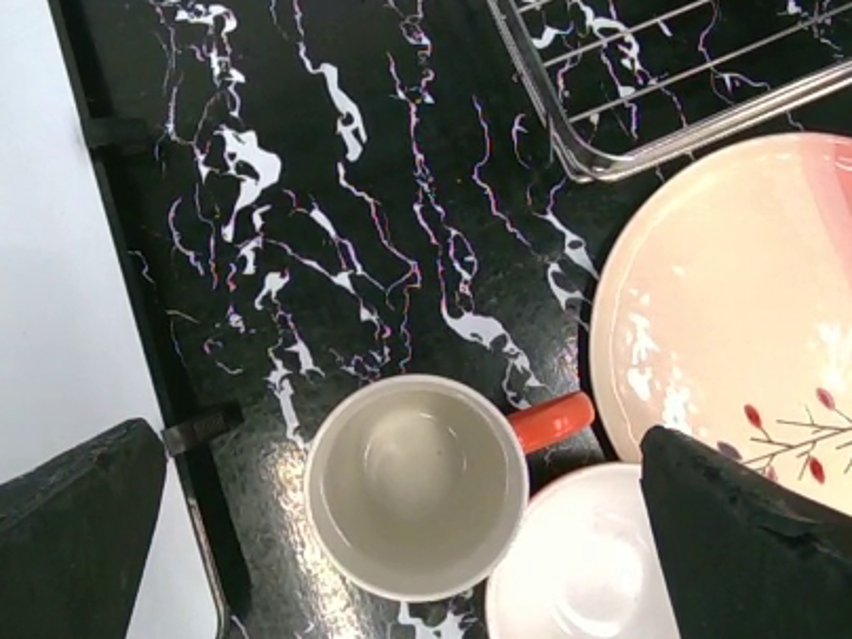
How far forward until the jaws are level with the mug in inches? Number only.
3.4

